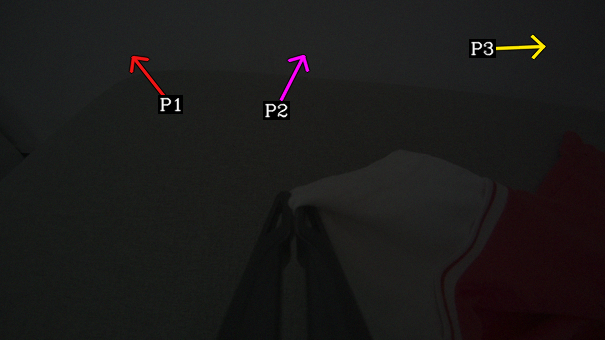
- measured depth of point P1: 18.9in.
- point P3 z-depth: 17.9in.
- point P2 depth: 19.0in.
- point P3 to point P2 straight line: 20.0in.
